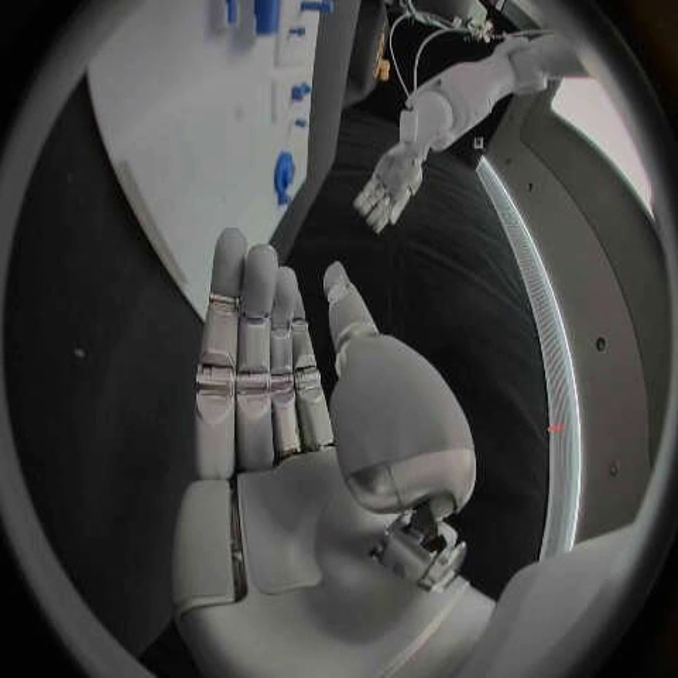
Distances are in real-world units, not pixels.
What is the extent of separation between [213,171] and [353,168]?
4.970ft

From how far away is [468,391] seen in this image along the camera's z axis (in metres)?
0.717

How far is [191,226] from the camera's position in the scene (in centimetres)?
12.5

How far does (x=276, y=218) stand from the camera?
1.013 ft

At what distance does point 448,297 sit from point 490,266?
614 millimetres

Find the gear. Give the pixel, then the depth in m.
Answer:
(283, 178), 0.256 m

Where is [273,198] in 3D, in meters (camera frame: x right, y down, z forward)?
(-0.098, -0.182, 0.269)

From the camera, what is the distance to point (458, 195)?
1.382m

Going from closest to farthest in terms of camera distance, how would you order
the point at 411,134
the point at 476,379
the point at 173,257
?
1. the point at 173,257
2. the point at 411,134
3. the point at 476,379

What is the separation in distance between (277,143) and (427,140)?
280 millimetres

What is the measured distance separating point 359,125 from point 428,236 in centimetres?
166.7

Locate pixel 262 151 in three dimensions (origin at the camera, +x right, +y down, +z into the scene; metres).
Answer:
(-0.092, -0.192, 0.190)

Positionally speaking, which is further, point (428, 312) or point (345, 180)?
point (345, 180)

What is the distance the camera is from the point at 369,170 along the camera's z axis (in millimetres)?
1296

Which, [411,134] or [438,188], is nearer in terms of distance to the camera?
[411,134]

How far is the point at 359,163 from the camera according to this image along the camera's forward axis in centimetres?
132.7

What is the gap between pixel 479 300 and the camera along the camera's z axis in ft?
3.031

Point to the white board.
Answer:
[184, 154]

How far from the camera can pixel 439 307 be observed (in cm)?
86.3
